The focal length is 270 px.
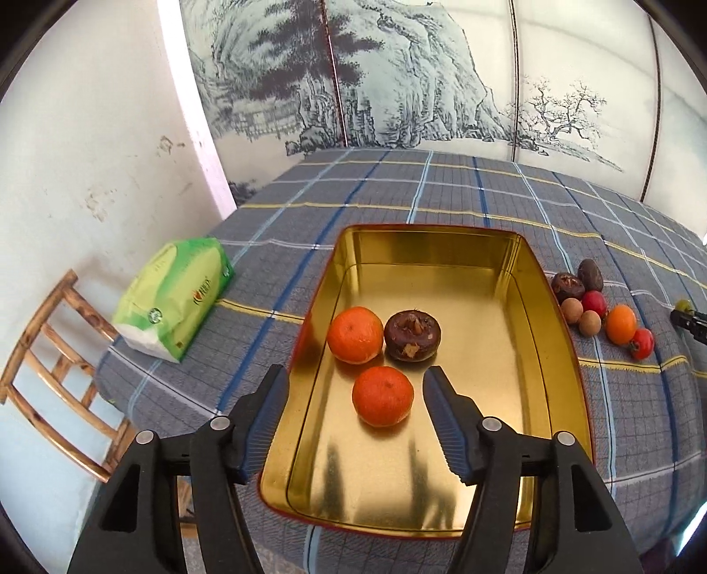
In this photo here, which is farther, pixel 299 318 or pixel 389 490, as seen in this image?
pixel 299 318

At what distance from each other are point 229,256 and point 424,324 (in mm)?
270

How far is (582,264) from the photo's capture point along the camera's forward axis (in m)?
0.209

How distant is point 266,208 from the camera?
1.388ft

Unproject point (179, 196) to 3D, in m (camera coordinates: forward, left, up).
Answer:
(0.775, 0.628, 0.368)

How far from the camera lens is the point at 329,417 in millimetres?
174

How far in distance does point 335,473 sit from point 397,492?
41 mm

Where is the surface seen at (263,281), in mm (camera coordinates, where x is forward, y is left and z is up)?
(286, 100, 19)

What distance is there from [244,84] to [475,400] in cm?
94.5

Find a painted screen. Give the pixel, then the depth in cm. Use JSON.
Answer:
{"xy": [397, 88], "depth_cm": 55.2}

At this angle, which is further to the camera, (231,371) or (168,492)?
(231,371)

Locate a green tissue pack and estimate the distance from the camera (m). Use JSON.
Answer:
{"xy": [176, 300], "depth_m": 0.215}

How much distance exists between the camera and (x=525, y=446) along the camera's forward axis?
0.062m

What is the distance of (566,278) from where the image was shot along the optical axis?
20.8 centimetres

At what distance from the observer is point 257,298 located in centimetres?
26.8

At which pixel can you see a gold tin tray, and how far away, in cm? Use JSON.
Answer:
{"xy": [486, 274], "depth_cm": 25.2}

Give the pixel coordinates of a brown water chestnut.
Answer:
(412, 335)

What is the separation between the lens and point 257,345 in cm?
22.6

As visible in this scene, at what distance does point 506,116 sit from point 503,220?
1.553ft

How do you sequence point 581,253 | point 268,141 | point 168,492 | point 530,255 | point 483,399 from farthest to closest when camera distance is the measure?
point 268,141
point 581,253
point 530,255
point 483,399
point 168,492

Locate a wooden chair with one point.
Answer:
(58, 366)

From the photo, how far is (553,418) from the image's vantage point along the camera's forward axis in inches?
5.43
